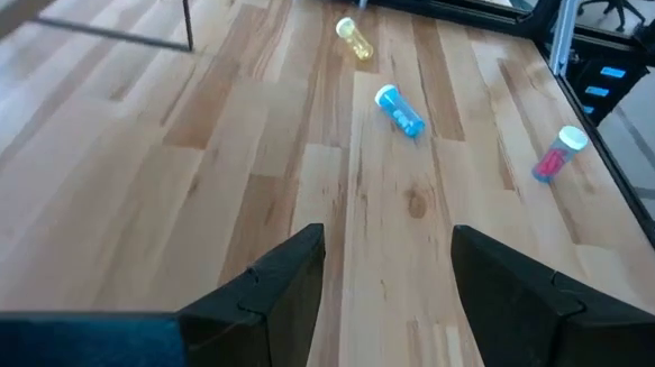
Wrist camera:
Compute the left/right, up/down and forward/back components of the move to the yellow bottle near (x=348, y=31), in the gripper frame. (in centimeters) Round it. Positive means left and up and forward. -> 3, 8, 43
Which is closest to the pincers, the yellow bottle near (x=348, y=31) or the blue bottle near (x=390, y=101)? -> blue bottle
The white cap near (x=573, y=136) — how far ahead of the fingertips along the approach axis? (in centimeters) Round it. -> 26
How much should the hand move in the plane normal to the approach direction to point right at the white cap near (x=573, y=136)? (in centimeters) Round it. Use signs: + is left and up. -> -20, -3
